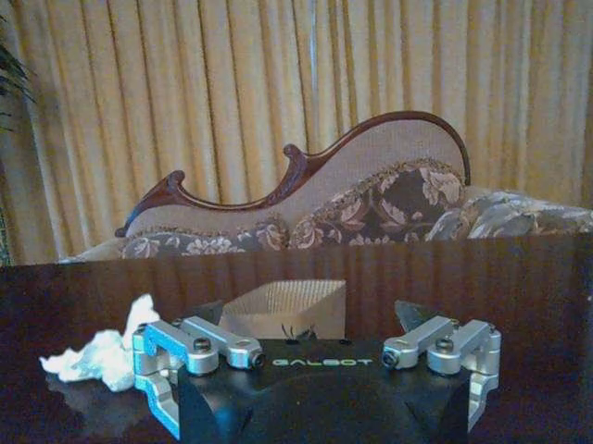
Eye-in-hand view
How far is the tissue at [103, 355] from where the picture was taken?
0.25 meters
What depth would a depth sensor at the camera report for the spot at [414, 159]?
1.44 meters
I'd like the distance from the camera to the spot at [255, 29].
2.06 meters
